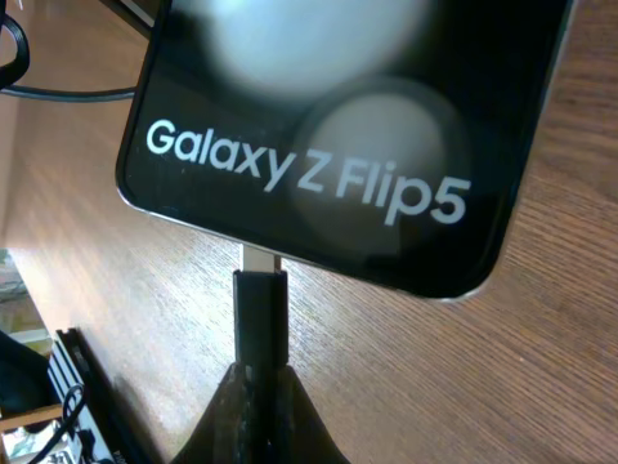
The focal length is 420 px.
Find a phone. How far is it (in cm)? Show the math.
Pixel: (331, 124)
Edges: (149, 49), (526, 157)
Size in pixels = sqrt((526 - 149)**2 + (157 - 49)**2) = 392 px
True size ~ 7.0 cm
Depth = focal length * true size / size in pixels = 420 * 7.0 / 392 = 7.5 cm
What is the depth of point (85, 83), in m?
0.449
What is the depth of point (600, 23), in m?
0.139
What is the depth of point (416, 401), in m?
0.184
